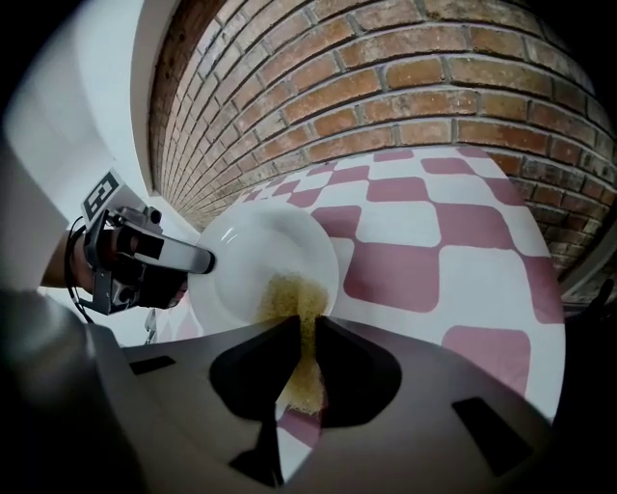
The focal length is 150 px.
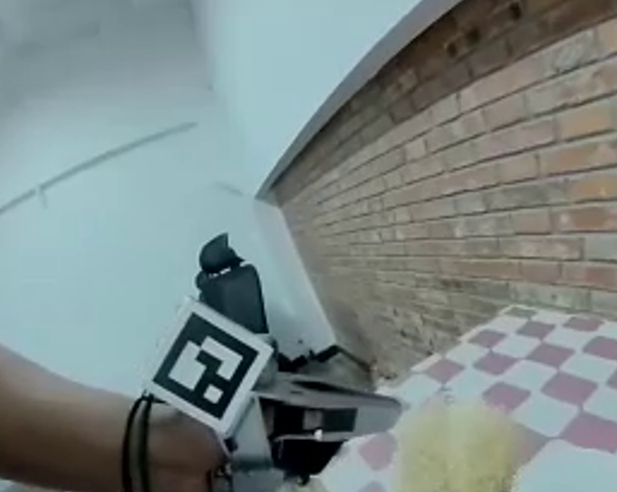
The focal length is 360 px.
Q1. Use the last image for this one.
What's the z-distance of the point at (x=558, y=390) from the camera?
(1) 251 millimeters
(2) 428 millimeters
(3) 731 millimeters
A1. (2)

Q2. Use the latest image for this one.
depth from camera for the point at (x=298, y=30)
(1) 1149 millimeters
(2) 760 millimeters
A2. (1)

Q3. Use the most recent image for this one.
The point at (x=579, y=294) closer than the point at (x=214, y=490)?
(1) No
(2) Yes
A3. (1)

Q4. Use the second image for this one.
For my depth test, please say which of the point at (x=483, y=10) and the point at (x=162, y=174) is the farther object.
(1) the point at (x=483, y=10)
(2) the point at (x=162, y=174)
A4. (2)

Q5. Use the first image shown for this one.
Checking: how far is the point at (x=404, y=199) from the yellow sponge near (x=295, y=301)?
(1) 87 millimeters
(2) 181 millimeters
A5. (2)

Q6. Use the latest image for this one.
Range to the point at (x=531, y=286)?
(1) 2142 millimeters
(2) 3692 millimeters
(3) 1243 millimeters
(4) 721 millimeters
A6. (4)

